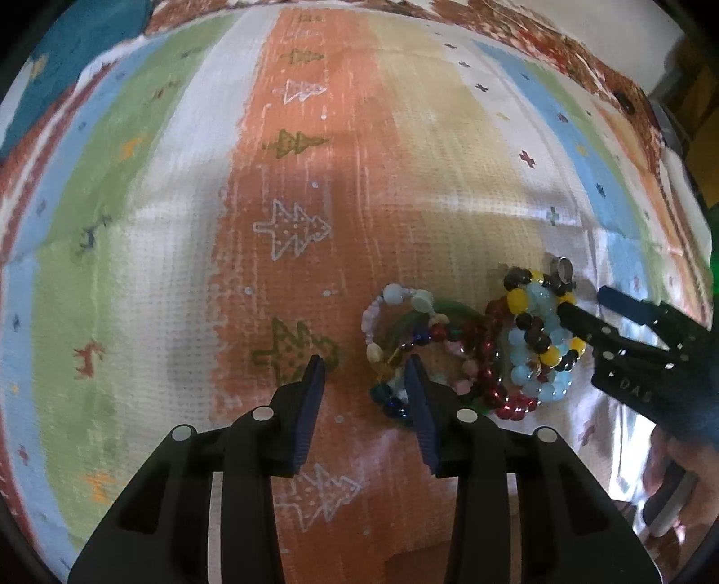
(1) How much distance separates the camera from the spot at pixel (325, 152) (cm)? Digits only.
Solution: 15.8
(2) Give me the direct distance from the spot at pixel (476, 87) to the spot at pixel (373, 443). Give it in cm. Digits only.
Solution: 33.4
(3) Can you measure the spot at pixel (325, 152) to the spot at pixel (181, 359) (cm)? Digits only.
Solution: 14.6
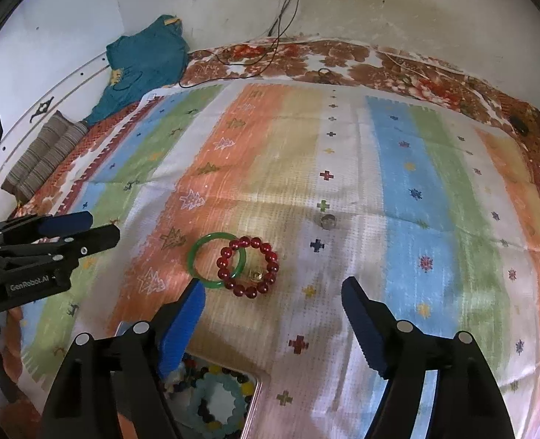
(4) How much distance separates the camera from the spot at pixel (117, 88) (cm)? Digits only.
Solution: 62.0
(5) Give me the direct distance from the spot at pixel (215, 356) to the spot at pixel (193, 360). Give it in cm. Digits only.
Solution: 2.6
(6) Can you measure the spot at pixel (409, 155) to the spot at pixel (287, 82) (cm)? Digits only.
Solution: 39.3
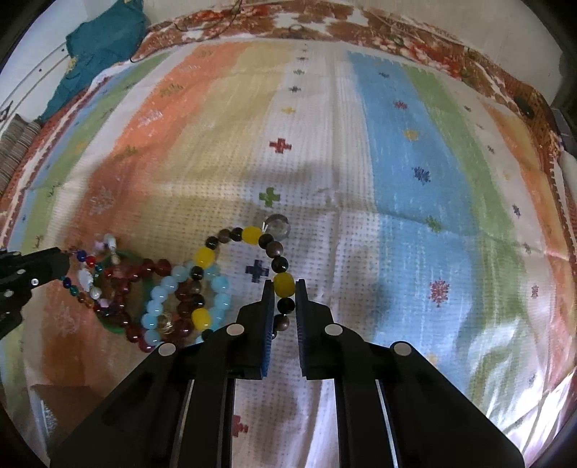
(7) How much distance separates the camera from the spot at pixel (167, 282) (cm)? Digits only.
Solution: 13.4
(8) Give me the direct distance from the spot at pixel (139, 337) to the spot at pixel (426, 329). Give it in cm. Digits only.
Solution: 21.2
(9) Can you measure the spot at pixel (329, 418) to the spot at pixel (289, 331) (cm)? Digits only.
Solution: 7.0
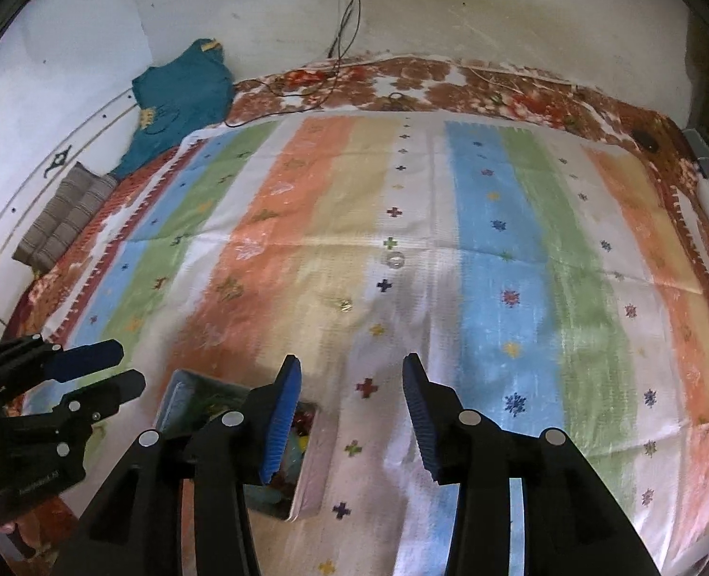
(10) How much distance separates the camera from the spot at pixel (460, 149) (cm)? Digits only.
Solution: 46.8
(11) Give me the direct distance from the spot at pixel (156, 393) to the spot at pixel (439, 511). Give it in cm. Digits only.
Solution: 31.6
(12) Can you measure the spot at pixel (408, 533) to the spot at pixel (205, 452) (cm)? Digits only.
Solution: 20.2
